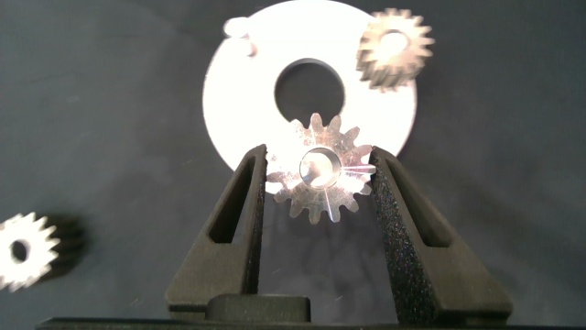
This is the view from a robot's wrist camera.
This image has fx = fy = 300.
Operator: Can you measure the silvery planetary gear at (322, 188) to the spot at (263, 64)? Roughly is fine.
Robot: ~12 centimeters
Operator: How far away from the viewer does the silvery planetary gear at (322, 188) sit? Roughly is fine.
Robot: ~11 centimeters
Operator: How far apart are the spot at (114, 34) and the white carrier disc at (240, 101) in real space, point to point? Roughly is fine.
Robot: ~11 centimeters
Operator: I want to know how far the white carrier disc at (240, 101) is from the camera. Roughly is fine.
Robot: ~19 centimeters
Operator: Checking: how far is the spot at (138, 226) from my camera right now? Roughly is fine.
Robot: ~19 centimeters
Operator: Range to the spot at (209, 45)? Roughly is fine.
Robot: ~21 centimeters
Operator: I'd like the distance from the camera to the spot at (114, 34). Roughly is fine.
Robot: ~21 centimeters
